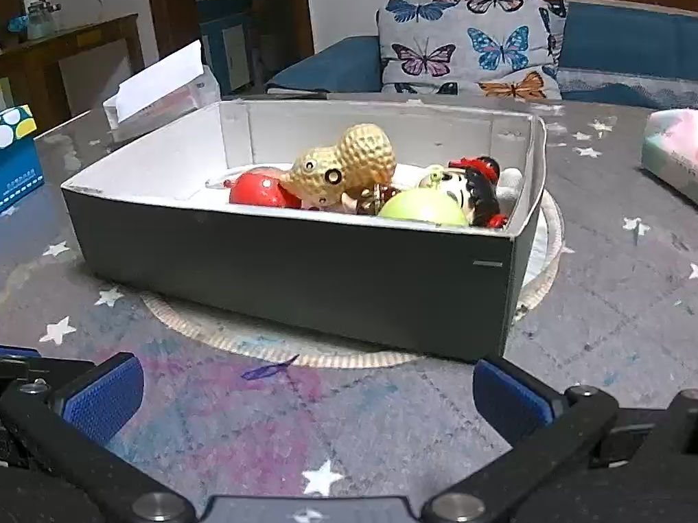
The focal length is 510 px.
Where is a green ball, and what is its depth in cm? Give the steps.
Pixel: (431, 206)
Edge pixels: (388, 200), (461, 209)
Span in the image = sqrt((461 - 388)^2 + (209 - 200)^2) = 74 px
Physical span ≈ 3.6 cm
Depth = focal length * physical span / span in the image = 510 * 3.6 / 74 = 24.8 cm
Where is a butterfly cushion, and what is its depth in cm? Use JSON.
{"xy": [450, 36], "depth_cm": 156.6}
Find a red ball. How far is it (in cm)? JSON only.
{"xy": [256, 188], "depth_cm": 32.8}
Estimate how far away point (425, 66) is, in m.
1.600
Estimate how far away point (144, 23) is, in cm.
241.7
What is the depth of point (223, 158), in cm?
47.2
